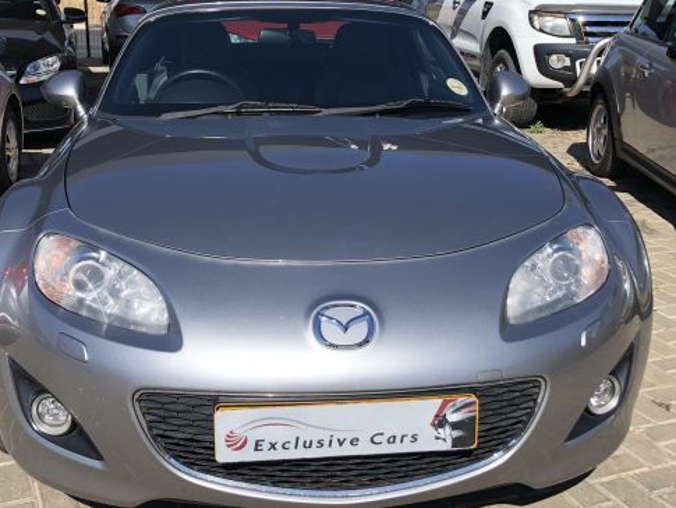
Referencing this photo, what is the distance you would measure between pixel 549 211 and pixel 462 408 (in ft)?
2.49

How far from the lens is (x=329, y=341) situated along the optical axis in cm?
220

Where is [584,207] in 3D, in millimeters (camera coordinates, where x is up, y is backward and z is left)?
(150, -2814, -786)

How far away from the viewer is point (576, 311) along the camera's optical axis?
2406 mm

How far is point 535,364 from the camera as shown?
2286 millimetres

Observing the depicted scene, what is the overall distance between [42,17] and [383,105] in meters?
6.61

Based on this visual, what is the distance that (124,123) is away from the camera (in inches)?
133

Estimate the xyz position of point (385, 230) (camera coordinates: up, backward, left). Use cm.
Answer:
(7, -249, -13)

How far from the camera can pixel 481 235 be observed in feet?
8.25

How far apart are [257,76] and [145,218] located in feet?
4.25

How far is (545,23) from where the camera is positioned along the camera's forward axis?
28.2ft

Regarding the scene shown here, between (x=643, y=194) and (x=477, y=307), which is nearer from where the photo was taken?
(x=477, y=307)

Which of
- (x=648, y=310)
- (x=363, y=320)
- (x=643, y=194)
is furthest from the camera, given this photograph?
(x=643, y=194)

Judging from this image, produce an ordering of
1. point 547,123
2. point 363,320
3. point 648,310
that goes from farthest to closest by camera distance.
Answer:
point 547,123 → point 648,310 → point 363,320

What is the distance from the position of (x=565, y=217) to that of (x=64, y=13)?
28.0 feet

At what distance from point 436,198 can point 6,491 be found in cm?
167

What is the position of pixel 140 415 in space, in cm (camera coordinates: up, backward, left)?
(-40, -224, 50)

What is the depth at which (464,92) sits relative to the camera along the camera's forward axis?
3730 mm

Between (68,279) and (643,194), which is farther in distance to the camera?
(643,194)

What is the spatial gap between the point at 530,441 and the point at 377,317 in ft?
1.78

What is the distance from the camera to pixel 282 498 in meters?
2.29

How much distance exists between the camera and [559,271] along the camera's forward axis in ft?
8.14

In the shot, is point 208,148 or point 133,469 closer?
point 133,469
